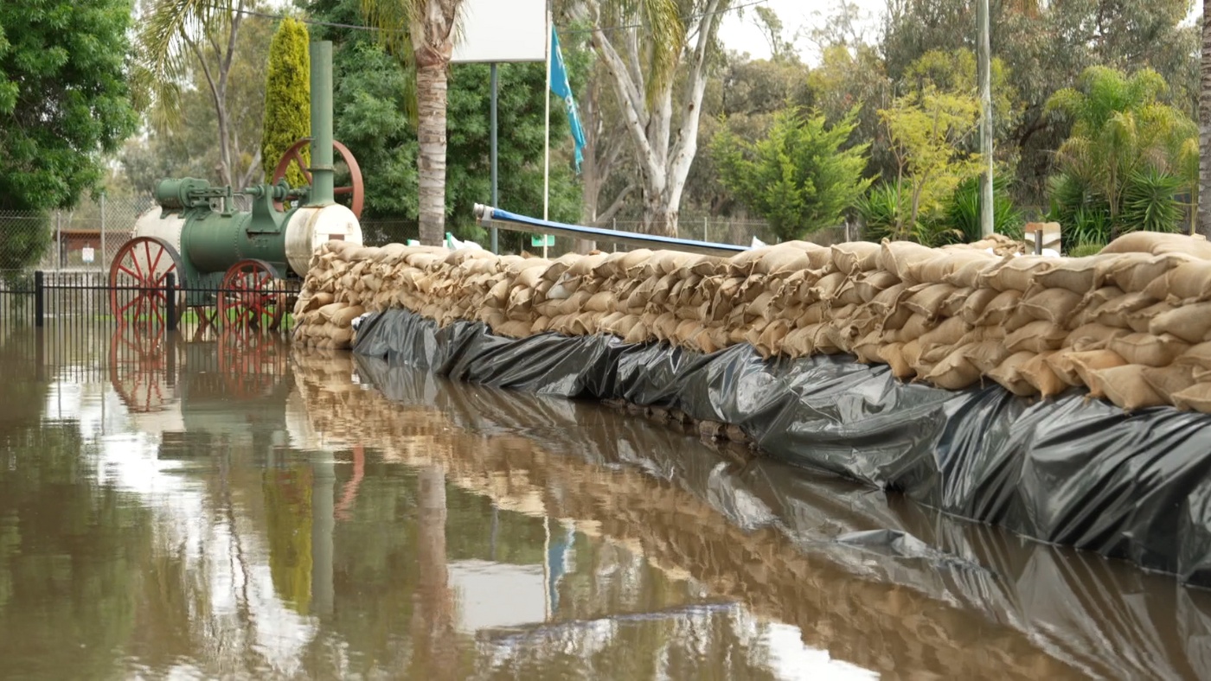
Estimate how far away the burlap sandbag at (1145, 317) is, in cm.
504.3
